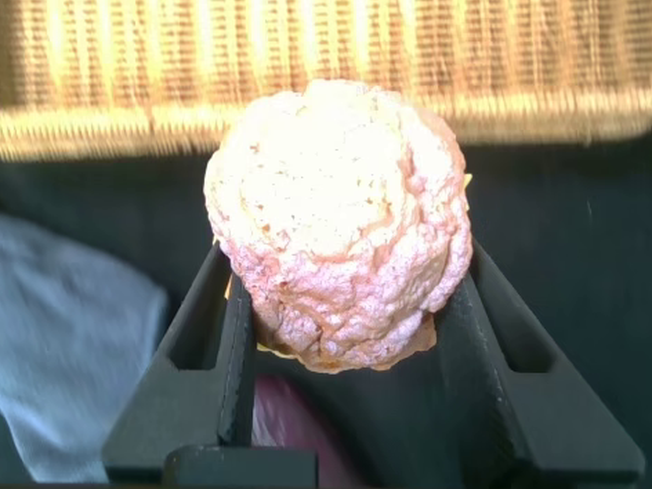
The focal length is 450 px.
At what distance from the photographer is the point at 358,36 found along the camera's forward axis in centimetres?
25.2

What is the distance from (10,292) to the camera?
0.749ft

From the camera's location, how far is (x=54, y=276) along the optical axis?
0.783ft

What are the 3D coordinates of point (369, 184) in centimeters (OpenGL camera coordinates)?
(0.8, 1.1, -8.1)

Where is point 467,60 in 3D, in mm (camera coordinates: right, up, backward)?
(79, 103, -253)

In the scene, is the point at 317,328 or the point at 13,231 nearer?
the point at 317,328

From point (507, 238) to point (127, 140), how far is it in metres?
0.219

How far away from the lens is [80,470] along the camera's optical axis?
244 millimetres

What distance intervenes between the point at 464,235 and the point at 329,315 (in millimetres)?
33

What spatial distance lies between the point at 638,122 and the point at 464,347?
8.76 inches

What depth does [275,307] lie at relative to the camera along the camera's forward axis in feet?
0.305

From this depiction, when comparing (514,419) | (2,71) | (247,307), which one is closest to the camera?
(514,419)

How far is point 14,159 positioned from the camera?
0.258 meters

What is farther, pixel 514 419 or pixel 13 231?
pixel 13 231

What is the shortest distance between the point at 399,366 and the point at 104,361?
6.54 inches

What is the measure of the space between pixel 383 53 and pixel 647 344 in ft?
0.739

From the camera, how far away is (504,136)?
0.833 ft

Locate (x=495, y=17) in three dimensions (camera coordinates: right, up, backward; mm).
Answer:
(94, 126, -252)

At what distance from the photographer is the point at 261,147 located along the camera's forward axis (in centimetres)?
8.6

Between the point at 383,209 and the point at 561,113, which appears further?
the point at 561,113

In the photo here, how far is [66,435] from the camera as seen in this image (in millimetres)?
246

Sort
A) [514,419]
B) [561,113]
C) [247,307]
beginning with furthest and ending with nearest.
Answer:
[561,113], [247,307], [514,419]

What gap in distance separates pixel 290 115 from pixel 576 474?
0.249 feet
